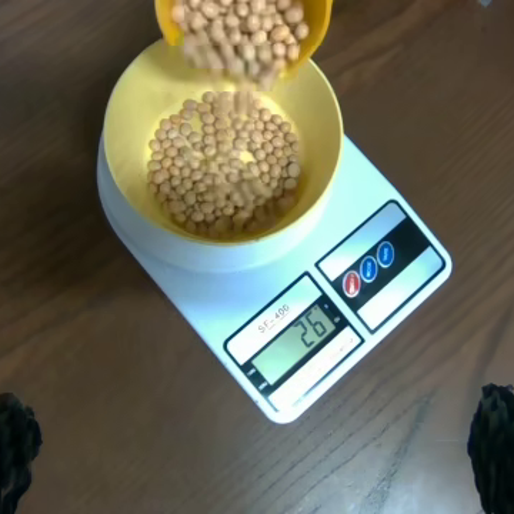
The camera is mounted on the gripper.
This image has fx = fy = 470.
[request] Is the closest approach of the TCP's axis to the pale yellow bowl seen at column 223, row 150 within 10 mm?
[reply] No.
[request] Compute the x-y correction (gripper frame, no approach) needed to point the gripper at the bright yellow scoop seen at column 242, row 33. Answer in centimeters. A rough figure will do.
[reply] left by 1, up by 7
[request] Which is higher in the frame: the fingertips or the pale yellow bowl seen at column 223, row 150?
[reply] The pale yellow bowl seen at column 223, row 150.
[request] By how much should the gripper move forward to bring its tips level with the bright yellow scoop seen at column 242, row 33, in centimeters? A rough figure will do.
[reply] 13
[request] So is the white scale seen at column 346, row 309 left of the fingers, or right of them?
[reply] right
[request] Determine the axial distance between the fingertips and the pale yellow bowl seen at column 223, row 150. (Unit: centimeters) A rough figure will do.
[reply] 20
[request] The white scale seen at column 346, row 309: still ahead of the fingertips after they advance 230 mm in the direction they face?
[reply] No.
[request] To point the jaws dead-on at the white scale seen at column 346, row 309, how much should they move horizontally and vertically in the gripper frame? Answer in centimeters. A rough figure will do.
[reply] right by 5, down by 8
